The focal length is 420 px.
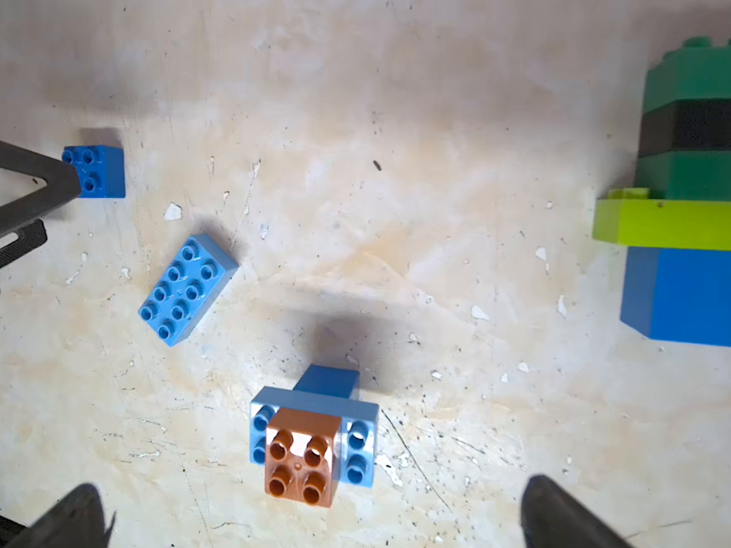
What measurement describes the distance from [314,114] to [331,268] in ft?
0.280

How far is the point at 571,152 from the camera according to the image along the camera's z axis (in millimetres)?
231

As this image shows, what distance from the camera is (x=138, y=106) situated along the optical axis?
0.260 metres

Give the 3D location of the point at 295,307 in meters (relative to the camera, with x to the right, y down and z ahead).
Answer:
(-0.045, 0.019, 0.263)

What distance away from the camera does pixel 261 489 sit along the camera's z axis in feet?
0.925

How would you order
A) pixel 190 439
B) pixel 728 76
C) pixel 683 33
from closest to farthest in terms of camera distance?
pixel 728 76 → pixel 683 33 → pixel 190 439

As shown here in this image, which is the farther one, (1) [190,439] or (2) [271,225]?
(1) [190,439]

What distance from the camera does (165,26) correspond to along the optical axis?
25.1 cm

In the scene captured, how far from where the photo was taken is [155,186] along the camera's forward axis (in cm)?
26.6

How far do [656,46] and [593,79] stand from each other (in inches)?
1.13

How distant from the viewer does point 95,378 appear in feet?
0.958

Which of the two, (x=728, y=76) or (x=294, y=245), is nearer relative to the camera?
(x=728, y=76)

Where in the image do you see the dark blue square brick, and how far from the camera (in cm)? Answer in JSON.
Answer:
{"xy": [94, 173], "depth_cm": 25.1}

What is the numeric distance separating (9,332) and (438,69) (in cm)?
35.6

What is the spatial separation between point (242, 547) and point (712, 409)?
0.287m

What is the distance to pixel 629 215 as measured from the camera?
7.96 inches

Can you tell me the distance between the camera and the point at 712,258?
0.200 m

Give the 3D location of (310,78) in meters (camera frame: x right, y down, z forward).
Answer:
(-0.034, -0.107, 0.244)
